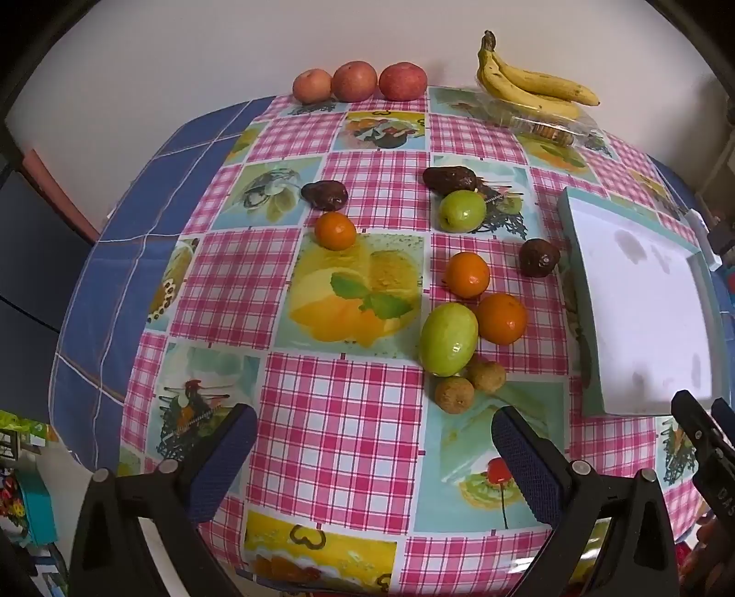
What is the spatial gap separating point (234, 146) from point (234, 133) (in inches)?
2.50

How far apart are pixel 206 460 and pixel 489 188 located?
0.321 metres

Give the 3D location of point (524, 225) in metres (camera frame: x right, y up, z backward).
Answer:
(0.153, 0.098, -0.241)

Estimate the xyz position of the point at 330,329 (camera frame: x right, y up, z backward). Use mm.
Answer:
(-32, -5, -217)

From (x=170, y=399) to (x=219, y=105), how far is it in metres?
0.619

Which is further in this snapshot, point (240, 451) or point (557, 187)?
point (557, 187)

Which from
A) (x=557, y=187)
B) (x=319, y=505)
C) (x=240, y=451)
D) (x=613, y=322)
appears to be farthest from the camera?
(x=557, y=187)

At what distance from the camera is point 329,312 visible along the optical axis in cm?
22.3

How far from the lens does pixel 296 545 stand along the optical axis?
152mm

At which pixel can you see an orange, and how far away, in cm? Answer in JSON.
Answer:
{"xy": [500, 318], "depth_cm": 18.0}

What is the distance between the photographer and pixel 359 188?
271mm

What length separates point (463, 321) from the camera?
175 mm

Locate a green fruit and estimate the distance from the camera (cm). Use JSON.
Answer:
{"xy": [449, 338], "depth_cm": 17.2}

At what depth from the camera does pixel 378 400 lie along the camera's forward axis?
7.64 inches

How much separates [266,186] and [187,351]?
204mm

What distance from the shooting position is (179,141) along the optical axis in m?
0.400

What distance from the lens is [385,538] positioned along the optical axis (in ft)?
0.498

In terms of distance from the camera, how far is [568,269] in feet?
0.724

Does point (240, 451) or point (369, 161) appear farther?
point (369, 161)
